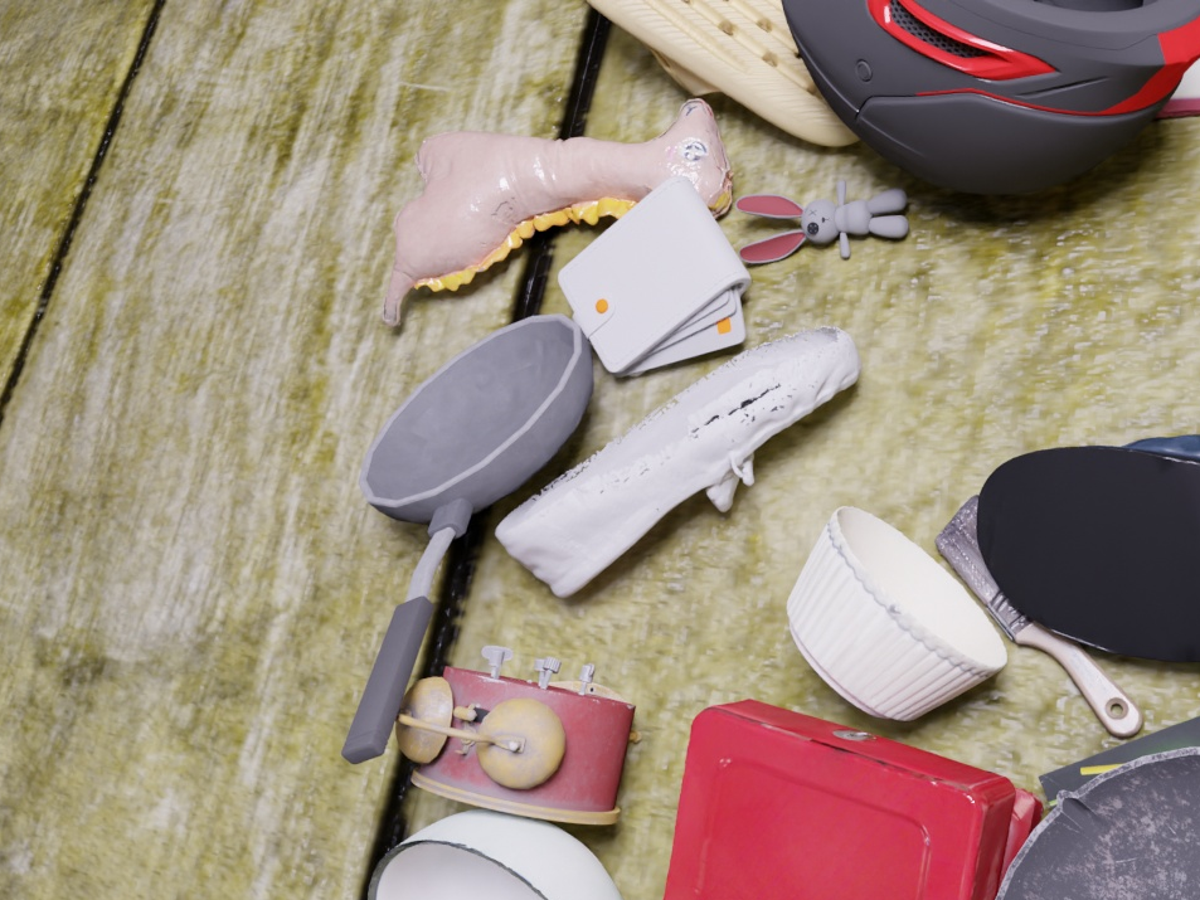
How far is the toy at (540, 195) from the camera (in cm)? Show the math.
Edges: (394, 238), (718, 124)
Actual size ≈ 24.9 cm
Size in the image = √((718 − 394)² + (238 − 124)²) = 343 px
Focal length ≈ 1160 px
Distance = focal length × actual size ÷ size in the image = 1160 × 24.9 ÷ 343 = 84.2 cm
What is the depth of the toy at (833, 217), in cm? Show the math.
Edges: (737, 207), (906, 195)
Actual size ≈ 11.0 cm
Size in the image = √((906 − 737)² + (207 − 195)²) = 169 px
Distance = focal length × actual size ÷ size in the image = 1160 × 11.0 ÷ 169 = 75.5 cm
